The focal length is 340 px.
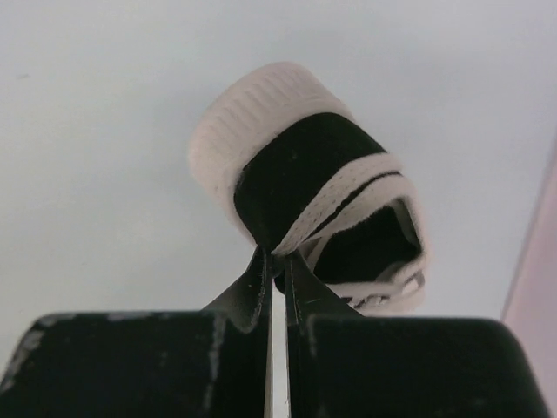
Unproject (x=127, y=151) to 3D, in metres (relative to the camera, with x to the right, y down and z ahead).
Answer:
(-0.130, -0.049, 0.284)

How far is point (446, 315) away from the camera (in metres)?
0.48

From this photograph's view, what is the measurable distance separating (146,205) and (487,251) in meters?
0.44

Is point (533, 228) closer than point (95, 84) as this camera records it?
No

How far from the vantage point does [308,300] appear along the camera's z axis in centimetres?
8.4

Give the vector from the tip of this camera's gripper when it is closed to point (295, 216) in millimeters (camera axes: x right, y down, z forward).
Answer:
(6, -15, -19)

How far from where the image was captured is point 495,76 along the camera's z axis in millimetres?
384

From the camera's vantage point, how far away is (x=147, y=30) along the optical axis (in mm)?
264

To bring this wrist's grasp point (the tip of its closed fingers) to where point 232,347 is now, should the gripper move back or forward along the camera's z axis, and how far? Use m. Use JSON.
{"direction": "back", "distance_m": 0.106}

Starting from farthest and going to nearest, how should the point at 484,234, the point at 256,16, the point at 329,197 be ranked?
the point at 484,234
the point at 256,16
the point at 329,197

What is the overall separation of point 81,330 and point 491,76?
46.4 centimetres

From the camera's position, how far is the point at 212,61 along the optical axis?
0.28 metres

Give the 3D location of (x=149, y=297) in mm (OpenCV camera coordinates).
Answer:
(-129, 83, 327)

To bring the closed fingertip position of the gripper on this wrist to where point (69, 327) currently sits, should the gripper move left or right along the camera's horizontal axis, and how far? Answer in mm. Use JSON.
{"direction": "left", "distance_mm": 20}

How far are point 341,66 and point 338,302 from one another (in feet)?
0.96

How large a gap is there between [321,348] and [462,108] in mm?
422

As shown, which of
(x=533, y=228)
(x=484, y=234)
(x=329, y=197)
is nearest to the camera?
(x=329, y=197)

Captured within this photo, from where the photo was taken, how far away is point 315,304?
0.268 feet

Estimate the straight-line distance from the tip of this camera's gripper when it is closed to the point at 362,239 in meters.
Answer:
0.05

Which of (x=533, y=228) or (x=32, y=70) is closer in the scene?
(x=32, y=70)

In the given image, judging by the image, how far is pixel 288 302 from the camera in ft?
0.28

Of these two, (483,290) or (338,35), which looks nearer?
(338,35)

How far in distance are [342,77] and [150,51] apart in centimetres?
17.3

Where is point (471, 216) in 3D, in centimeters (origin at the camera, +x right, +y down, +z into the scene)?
(24.4, 0.7, 43.6)

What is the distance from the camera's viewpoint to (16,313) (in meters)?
0.29

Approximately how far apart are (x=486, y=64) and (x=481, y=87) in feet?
0.08

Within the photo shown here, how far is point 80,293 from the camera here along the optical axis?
1.001 feet
